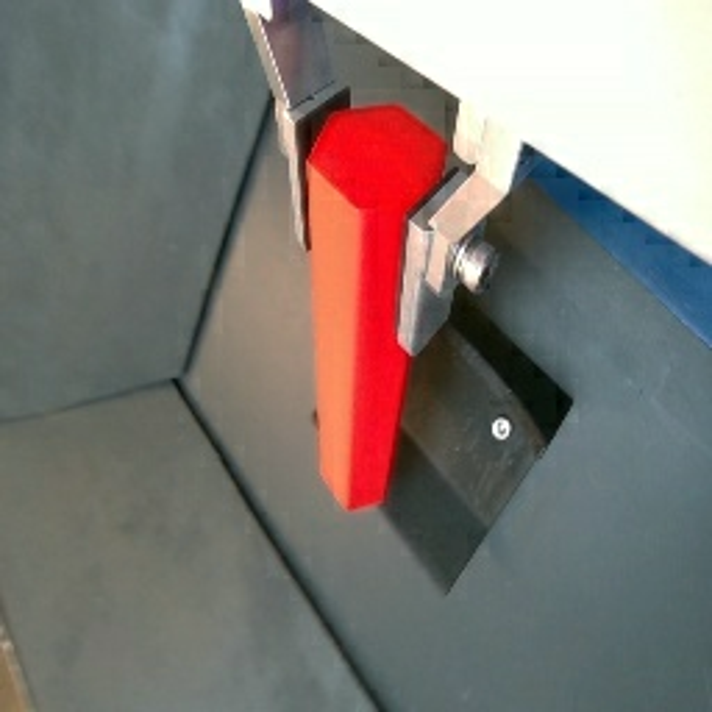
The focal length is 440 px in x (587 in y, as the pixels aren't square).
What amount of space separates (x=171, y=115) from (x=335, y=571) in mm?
297

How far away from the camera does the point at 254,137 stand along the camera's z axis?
1.129 ft

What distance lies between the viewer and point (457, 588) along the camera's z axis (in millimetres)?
286

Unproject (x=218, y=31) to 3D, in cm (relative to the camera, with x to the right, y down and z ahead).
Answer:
(-9.4, -17.6, 31.2)

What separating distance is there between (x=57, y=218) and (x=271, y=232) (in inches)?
7.18

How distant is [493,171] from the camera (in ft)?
0.300

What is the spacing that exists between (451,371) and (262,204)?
0.188 m

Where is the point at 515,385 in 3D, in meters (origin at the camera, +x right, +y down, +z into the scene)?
(0.080, 0.011, 0.206)

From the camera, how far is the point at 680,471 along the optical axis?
21.2 centimetres

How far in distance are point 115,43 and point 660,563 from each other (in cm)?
42.3

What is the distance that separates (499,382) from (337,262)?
106 mm

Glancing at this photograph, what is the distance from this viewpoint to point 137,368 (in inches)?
16.66

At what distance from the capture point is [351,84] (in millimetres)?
298

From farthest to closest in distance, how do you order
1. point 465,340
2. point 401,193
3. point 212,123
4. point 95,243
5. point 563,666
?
point 95,243 > point 212,123 > point 563,666 > point 465,340 > point 401,193

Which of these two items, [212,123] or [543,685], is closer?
[543,685]

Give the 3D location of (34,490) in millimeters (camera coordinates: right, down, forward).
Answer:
(-296, 96, 406)

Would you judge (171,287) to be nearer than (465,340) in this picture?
No

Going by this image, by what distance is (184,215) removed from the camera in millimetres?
365

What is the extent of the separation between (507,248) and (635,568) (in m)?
0.145

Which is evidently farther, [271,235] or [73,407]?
[73,407]

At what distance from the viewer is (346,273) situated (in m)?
0.128

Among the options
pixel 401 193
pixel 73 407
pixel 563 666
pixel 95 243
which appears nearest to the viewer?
pixel 401 193

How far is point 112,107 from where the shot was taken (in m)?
0.328
